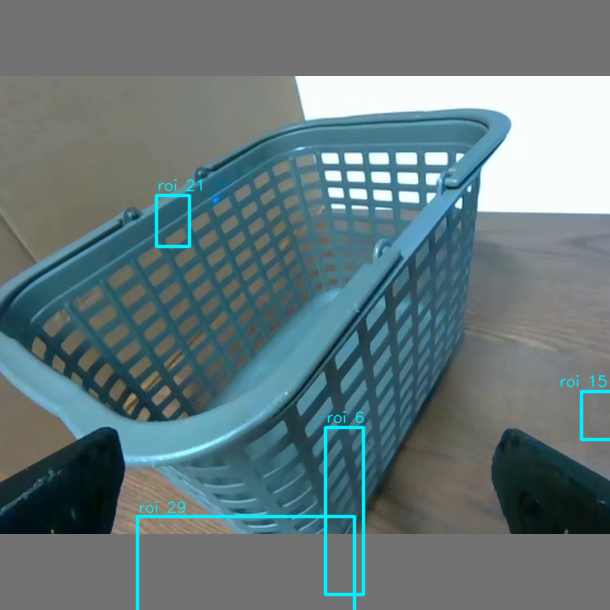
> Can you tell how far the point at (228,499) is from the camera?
Somewhere near 9.7 inches.
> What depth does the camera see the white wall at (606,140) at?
Roughly 24.7 inches.
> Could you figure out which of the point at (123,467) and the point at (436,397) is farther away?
That would be the point at (436,397).
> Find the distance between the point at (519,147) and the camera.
It's roughly 27.1 inches from the lens.
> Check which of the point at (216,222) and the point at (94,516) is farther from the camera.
My answer is the point at (216,222).
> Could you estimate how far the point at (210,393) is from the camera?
The point at (210,393) sits about 20.9 inches away.
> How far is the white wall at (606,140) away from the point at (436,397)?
~19.5 inches
